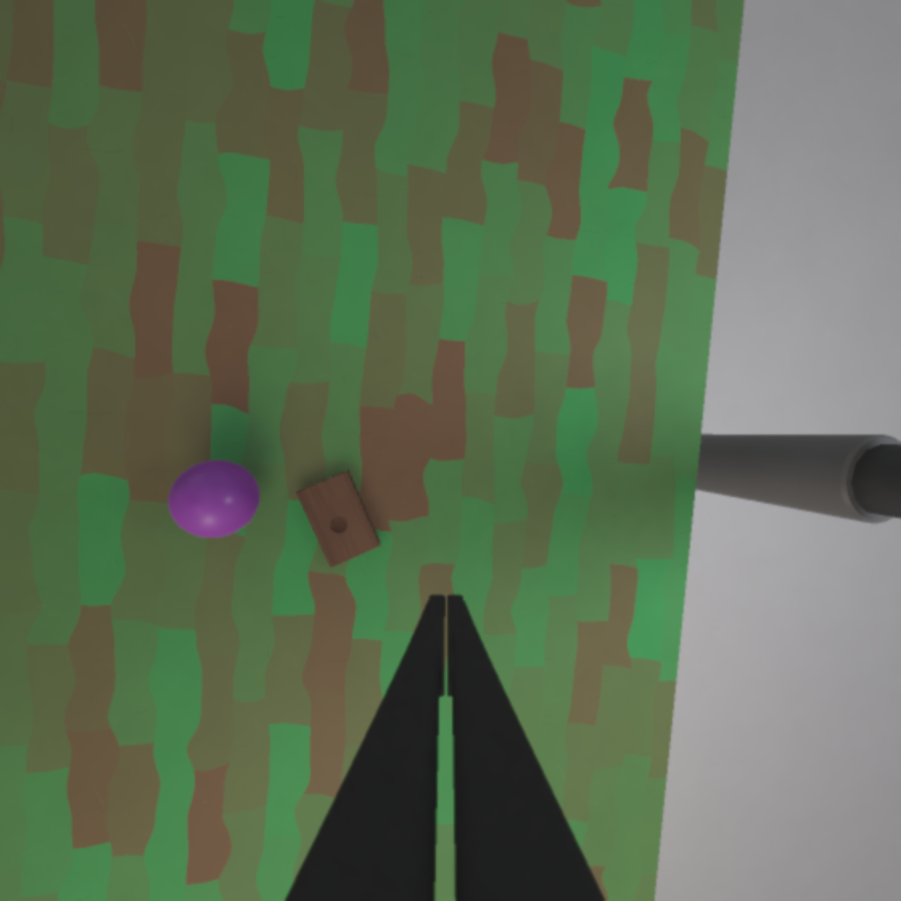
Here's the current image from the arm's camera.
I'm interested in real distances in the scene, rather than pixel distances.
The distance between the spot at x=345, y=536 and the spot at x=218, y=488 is 0.101 meters.
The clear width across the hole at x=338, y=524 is 0.014 meters.
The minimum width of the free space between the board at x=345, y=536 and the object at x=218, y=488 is 0.026 meters.
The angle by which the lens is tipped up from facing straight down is 8°.
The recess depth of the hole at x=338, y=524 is 0.004 meters.
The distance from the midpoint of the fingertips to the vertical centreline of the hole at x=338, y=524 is 0.070 meters.
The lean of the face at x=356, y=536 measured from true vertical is 89°.
